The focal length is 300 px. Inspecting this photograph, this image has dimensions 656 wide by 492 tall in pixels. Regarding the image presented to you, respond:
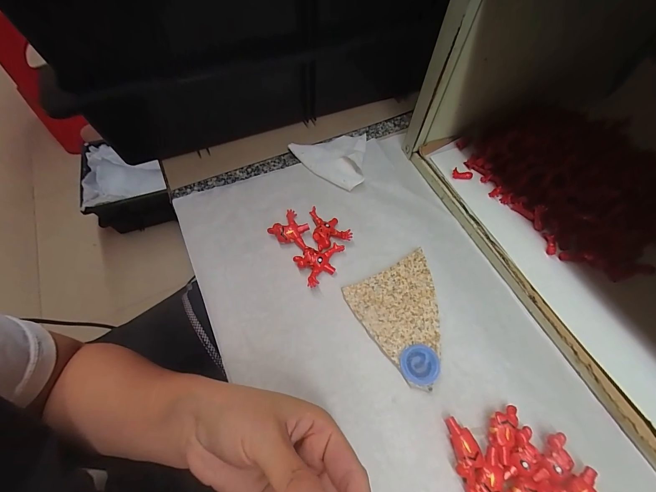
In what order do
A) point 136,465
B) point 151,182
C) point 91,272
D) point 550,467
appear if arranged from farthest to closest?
point 91,272, point 151,182, point 136,465, point 550,467

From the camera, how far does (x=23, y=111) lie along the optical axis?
1118 mm

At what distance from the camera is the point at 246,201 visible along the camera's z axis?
31.0 cm

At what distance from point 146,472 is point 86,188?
100.5 centimetres

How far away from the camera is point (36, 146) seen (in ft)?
3.78

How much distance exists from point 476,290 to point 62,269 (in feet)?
5.18

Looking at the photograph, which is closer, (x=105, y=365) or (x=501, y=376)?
(x=501, y=376)

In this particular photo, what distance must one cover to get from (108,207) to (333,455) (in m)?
1.08

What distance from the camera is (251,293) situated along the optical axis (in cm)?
26.7

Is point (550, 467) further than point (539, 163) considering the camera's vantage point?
No

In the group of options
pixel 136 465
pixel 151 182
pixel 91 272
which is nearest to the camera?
pixel 136 465

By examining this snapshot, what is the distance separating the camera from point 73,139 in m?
1.21

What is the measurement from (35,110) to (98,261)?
2.008ft

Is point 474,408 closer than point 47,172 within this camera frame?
Yes

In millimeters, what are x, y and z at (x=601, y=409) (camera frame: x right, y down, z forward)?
(207, 124, 226)

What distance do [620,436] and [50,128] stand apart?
175.0cm

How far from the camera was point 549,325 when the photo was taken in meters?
0.25

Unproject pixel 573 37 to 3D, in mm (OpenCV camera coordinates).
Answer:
(214, -182, 260)

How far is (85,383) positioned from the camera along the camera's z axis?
9.47 inches

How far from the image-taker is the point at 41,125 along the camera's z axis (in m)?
1.16

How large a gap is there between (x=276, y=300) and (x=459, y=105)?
254mm

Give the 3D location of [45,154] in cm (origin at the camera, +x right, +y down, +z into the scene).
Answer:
(-110.8, -35.8, 116.9)

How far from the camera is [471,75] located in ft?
0.86
